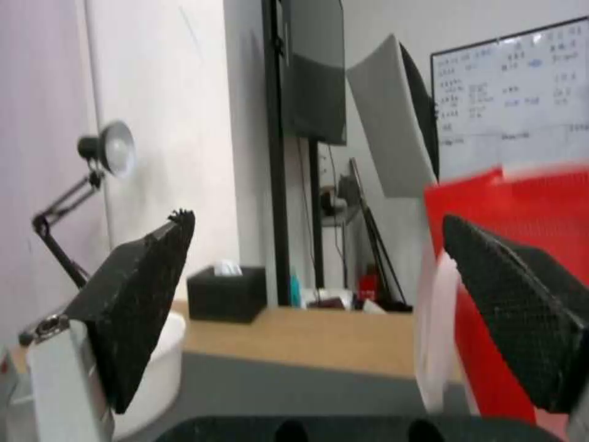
The real-world distance between point (37, 190) and point (91, 235) is approximately 28.7 centimetres.
Given point (37, 190) and point (508, 35), the farther one from the lens is point (508, 35).
The nearer to the camera, of point (91, 235) and point (380, 117), is point (91, 235).
Measured from the camera, the farther of point (61, 73) and point (267, 320) is point (61, 73).
By my estimate, point (386, 296) is 282.7 centimetres from the camera.
